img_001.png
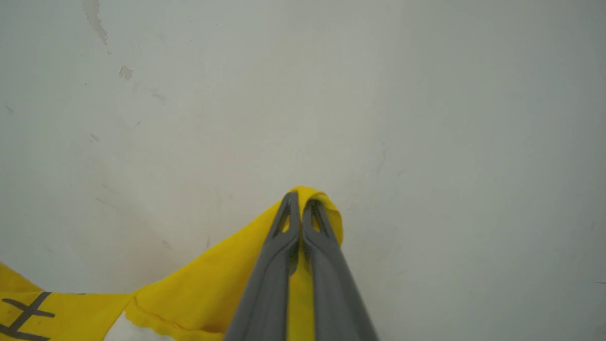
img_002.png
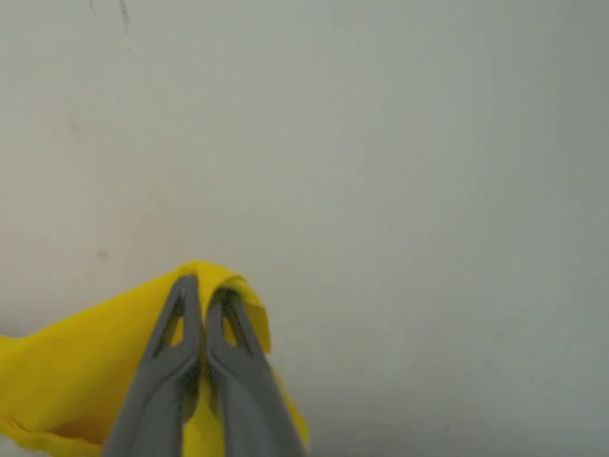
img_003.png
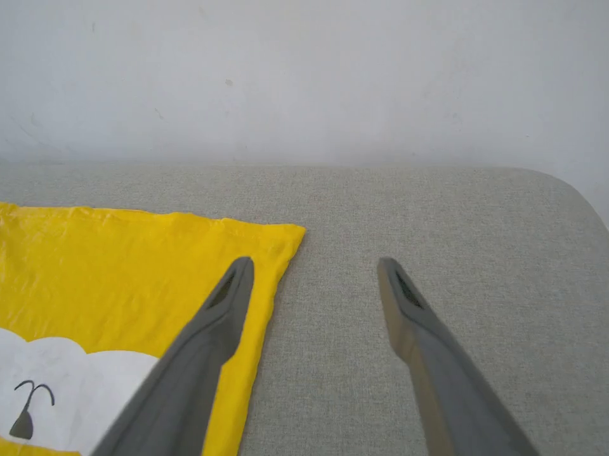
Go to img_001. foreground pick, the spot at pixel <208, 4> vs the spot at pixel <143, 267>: the spot at pixel <208, 4>
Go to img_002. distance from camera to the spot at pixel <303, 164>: 23.2 centimeters
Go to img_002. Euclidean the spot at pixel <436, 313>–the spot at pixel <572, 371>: 9.9 centimeters
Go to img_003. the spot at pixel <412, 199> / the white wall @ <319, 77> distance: 20.0 centimeters
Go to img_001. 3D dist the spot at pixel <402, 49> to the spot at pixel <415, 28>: 2.9 centimeters
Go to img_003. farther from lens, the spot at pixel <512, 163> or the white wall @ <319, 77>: the spot at pixel <512, 163>
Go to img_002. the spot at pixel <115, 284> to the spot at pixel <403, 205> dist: 17.9 centimeters
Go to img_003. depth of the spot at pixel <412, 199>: 31.8 centimeters
